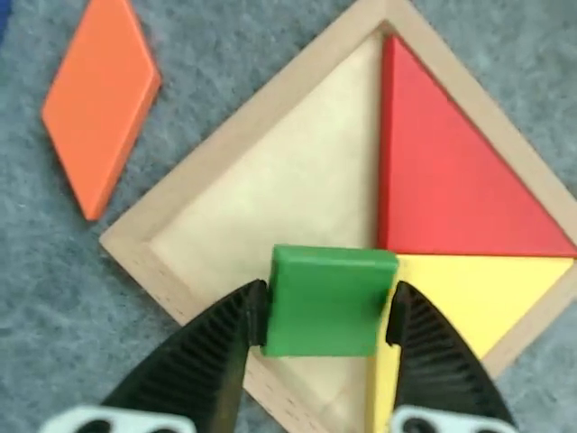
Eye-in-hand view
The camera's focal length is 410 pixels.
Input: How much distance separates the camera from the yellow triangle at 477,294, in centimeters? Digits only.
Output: 13.5
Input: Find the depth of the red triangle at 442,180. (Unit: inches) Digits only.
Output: 5.2
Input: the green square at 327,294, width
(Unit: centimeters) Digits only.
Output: 3.2
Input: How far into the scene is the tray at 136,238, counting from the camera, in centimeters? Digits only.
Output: 12.0
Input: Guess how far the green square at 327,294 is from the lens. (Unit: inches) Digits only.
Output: 4.5
